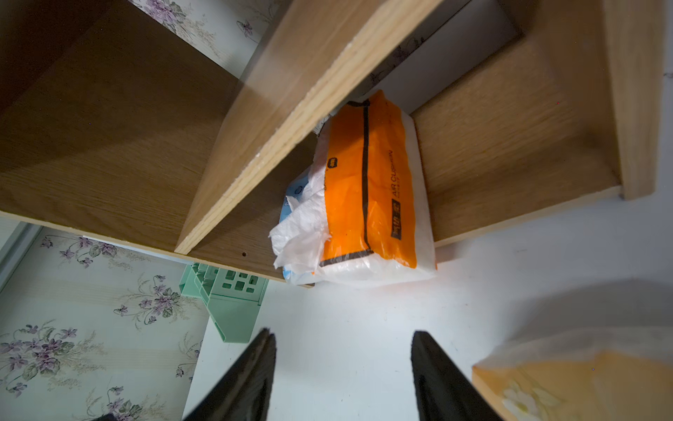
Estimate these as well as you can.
Needed: the hand-frame displacement taking the fingertips to the orange box at (367, 189). Report lengths in centimeters. Leave out the unit. Use signs: + is right and up and forward. Answer: (2, 3, 9)
